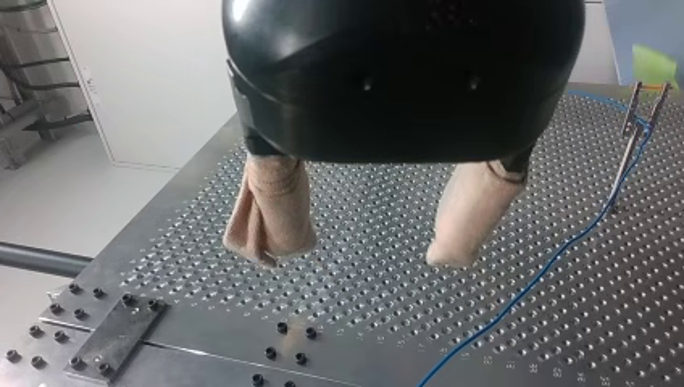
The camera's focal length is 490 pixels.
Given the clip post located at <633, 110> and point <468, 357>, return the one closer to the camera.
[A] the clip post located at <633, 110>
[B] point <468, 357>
[B]
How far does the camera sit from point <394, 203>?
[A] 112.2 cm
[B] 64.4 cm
[B]
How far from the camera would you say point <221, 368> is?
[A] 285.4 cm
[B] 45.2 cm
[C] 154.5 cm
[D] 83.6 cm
[B]
